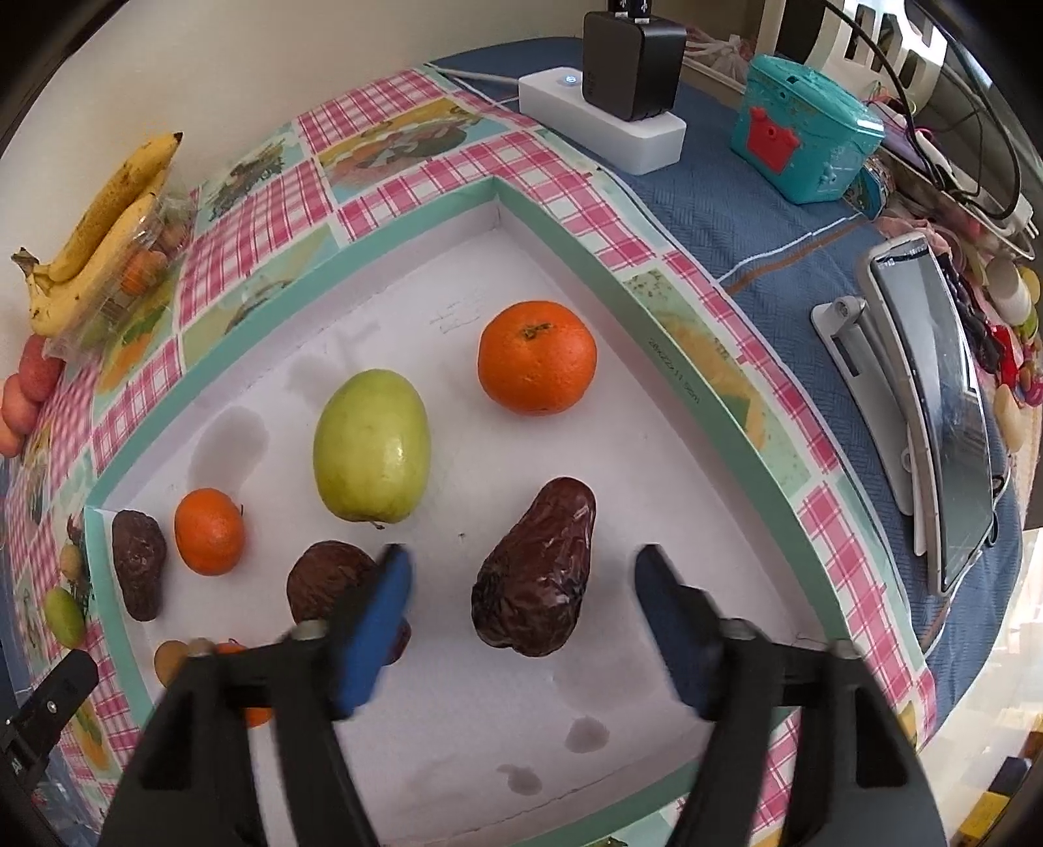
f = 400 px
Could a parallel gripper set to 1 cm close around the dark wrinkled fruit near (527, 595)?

no

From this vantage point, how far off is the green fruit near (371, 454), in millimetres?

108

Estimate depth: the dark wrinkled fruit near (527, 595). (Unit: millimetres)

99

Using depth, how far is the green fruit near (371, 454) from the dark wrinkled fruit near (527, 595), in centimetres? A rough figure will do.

6

